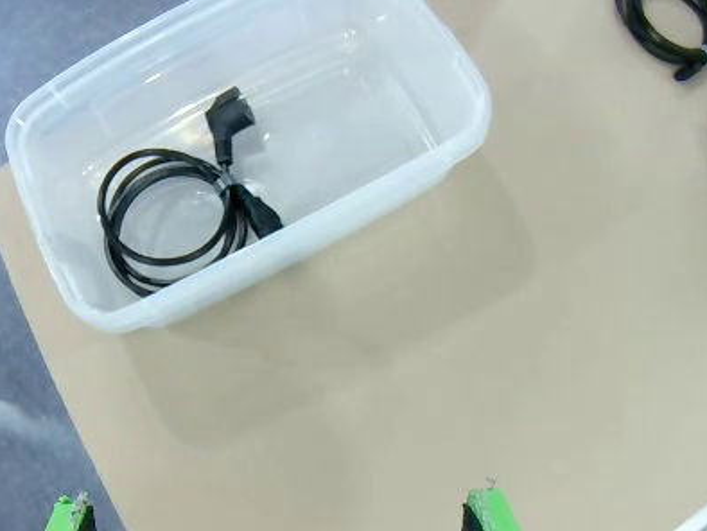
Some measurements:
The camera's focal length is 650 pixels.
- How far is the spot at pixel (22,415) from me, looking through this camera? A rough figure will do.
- 139 centimetres.
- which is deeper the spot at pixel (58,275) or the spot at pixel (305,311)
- The spot at pixel (305,311).
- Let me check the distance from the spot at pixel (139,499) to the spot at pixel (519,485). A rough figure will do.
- 31 centimetres.
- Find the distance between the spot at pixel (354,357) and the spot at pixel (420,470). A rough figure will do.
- 10 centimetres.
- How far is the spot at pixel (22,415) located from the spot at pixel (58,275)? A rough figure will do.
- 120 centimetres.
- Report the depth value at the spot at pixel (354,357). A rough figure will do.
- 51 centimetres.
